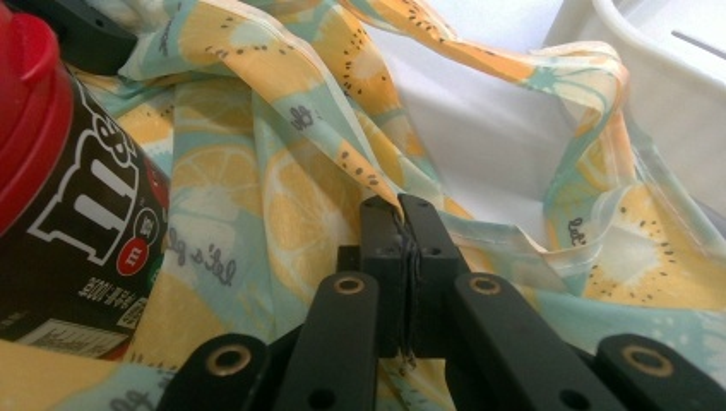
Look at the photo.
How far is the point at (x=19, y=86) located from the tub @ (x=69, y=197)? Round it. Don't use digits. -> two centimetres
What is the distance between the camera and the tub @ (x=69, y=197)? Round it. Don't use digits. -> six centimetres
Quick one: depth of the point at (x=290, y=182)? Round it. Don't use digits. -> nine centimetres
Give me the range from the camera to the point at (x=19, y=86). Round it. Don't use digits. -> six centimetres
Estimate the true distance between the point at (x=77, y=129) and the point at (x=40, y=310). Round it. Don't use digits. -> three centimetres
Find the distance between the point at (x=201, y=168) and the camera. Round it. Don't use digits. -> nine centimetres
